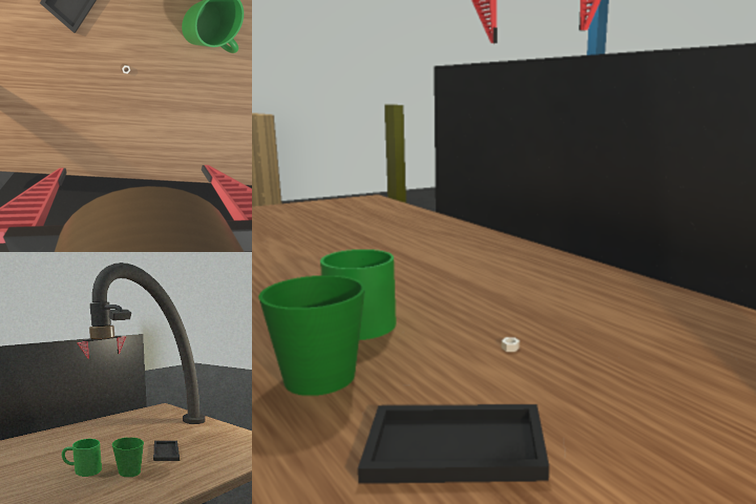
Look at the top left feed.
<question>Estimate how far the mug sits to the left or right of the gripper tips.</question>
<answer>right by 17.8cm</answer>
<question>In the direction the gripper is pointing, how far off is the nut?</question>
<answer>~29.6cm</answer>
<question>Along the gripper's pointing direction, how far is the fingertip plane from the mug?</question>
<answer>~29.2cm</answer>
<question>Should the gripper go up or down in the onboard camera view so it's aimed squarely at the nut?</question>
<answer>up</answer>
